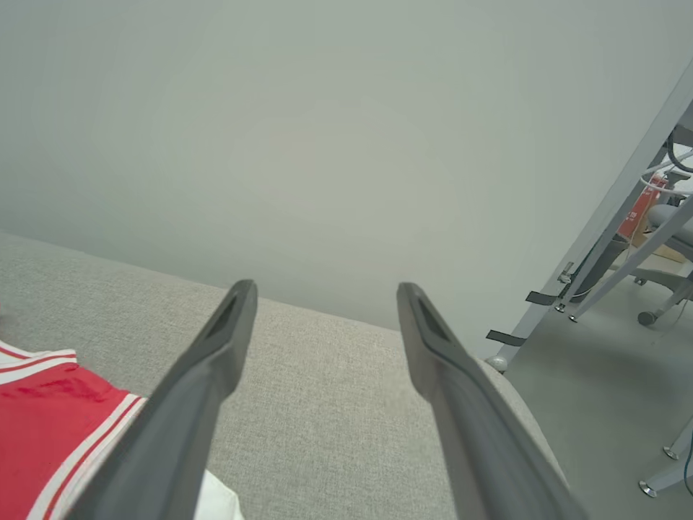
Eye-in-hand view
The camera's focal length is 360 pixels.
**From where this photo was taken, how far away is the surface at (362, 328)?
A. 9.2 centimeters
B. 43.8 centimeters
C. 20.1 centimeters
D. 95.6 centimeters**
B

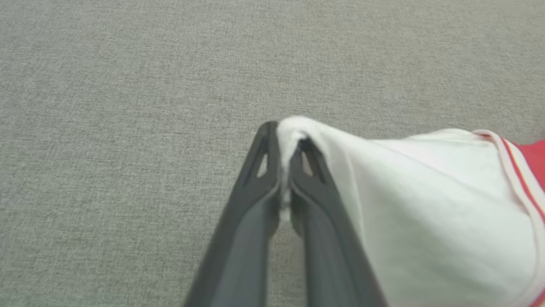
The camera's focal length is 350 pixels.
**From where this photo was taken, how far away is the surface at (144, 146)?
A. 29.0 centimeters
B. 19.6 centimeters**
B

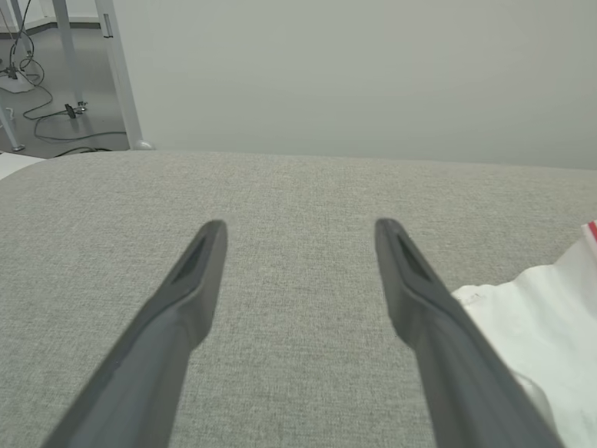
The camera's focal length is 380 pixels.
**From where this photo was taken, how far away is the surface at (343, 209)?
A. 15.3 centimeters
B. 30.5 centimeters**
B

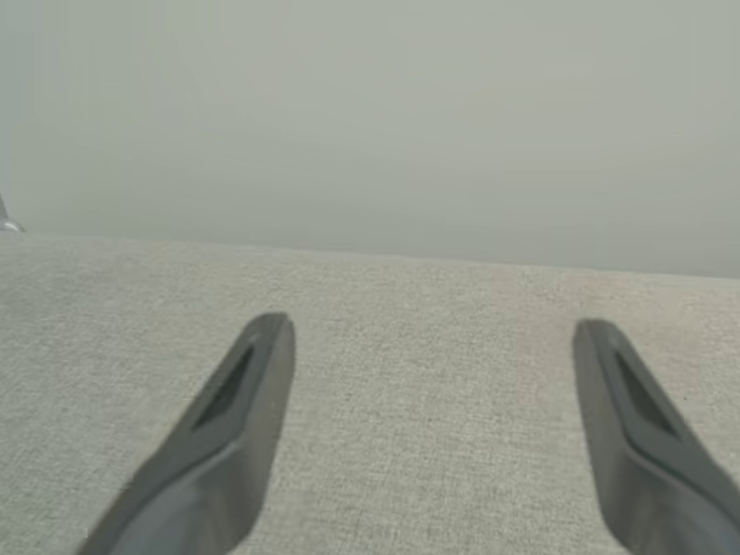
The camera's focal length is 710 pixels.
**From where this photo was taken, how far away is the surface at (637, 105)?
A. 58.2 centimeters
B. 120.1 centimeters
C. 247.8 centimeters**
A

